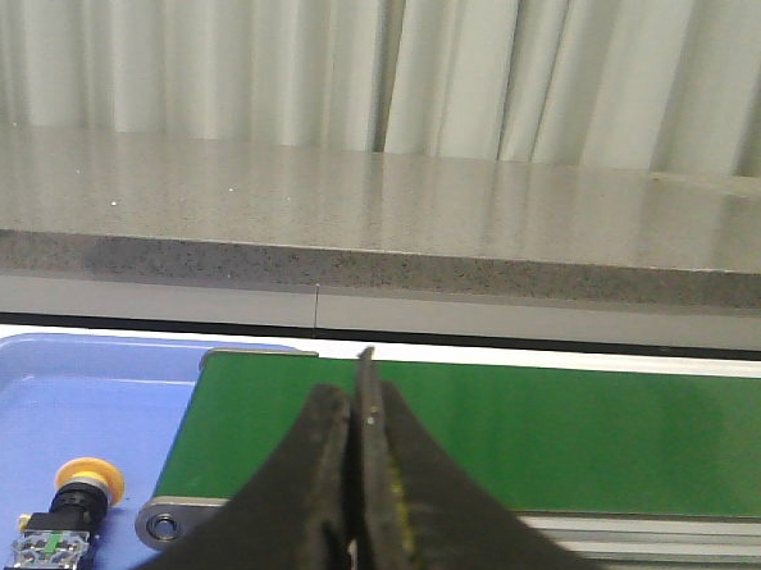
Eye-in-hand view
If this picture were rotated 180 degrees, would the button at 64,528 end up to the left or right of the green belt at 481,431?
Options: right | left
right

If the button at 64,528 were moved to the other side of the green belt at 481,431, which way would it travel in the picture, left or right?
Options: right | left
right

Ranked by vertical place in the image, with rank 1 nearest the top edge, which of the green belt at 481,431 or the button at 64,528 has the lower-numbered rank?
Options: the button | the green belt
the green belt

